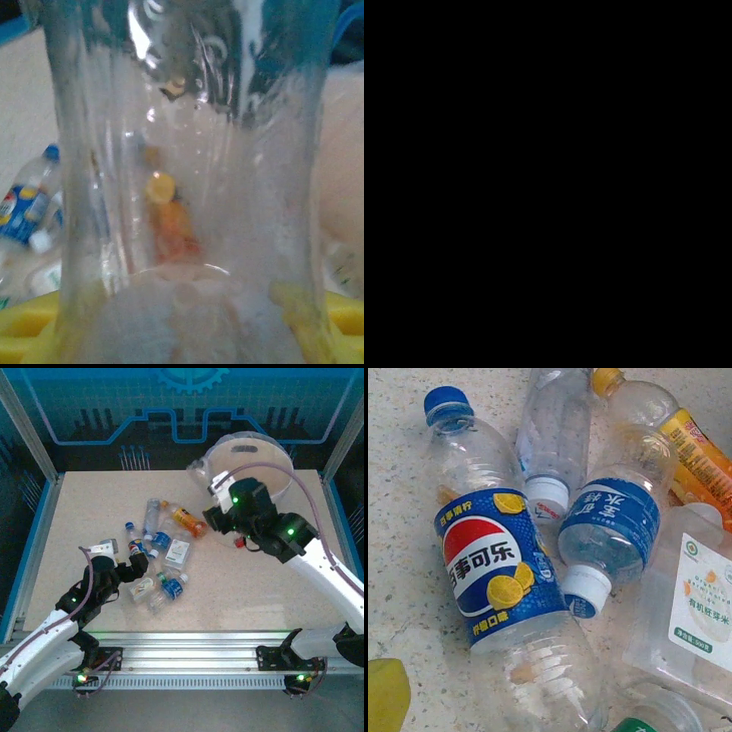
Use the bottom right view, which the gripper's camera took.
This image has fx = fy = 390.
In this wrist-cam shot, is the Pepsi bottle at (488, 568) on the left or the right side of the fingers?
Left.
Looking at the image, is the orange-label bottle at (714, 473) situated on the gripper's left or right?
Right.
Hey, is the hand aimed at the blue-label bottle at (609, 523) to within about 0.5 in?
No.
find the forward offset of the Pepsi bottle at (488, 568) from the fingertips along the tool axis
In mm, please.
Roughly 100 mm.
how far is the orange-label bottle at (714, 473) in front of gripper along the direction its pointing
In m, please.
Roughly 0.263 m.
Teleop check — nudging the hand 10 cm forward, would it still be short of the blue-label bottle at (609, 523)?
Yes.
